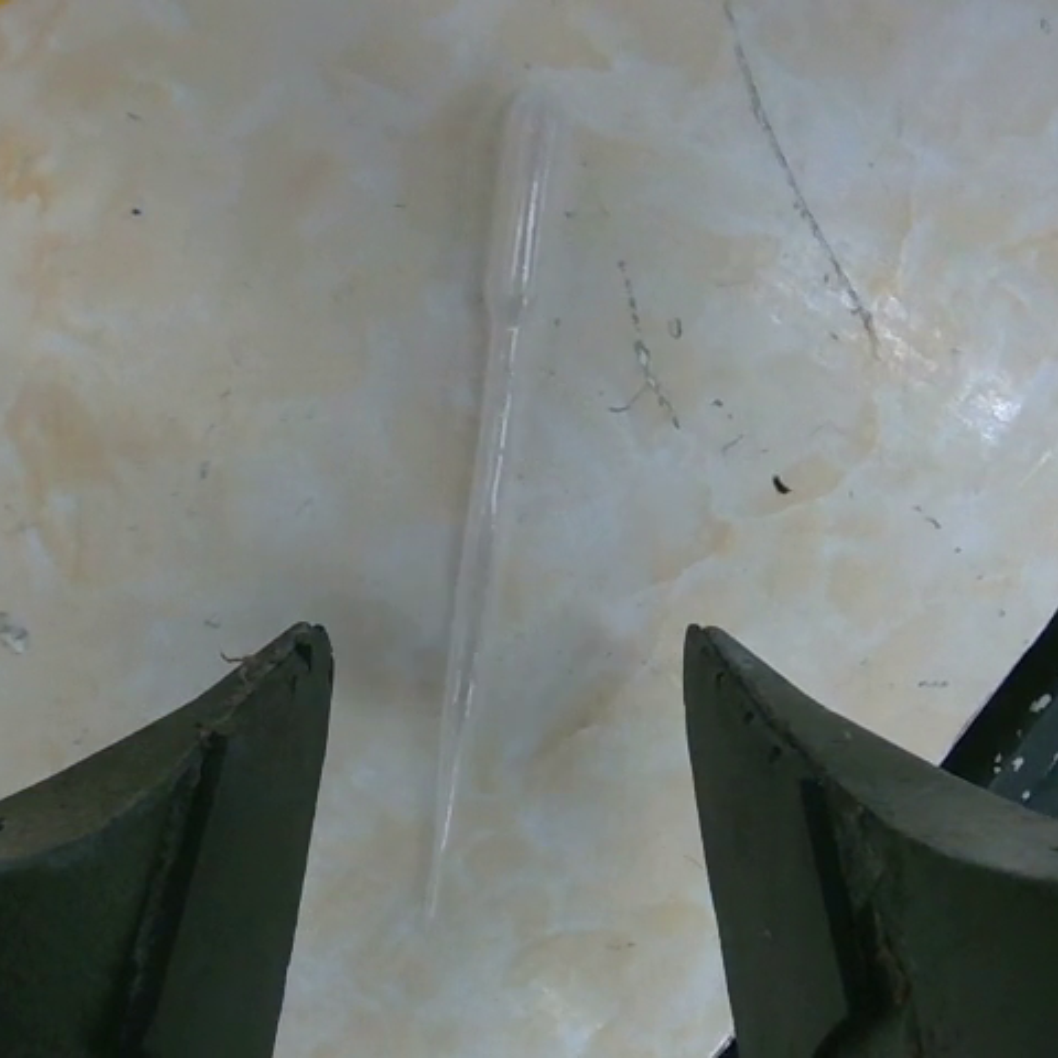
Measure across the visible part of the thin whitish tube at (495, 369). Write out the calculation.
Real span ≈ 12.7 cm
Edges: (438, 768), (535, 93)
Span in the image = √((535 − 438)² + (768 − 93)²) = 682 px
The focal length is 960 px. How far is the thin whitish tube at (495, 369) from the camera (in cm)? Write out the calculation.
Depth = focal length × real span ÷ span in the image = 960 × 12.7 ÷ 682 = 17.9 cm
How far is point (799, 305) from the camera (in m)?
0.177
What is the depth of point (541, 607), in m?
0.182
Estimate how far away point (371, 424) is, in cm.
17.8
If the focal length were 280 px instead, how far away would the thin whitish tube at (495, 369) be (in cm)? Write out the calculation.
Depth = focal length × real span ÷ span in the image = 280 × 12.7 ÷ 682 = 5.2 cm
